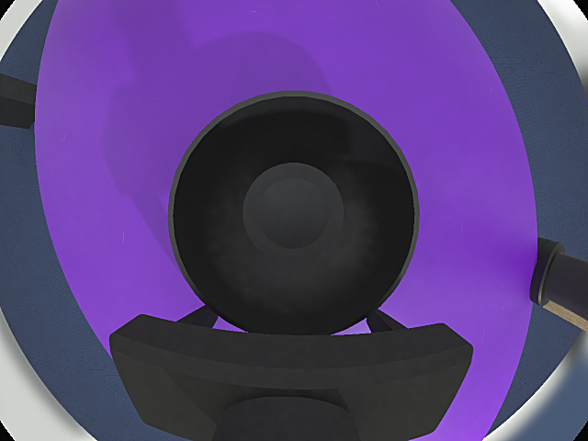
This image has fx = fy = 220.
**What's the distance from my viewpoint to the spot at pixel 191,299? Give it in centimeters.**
About 15cm.

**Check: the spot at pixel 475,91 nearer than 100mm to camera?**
No.

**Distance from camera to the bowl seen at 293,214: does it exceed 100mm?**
Yes.

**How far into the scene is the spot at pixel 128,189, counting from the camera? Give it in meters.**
About 0.14m.

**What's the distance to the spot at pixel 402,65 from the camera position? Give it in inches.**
About 5in.

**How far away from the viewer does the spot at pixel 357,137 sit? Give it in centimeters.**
About 10cm.

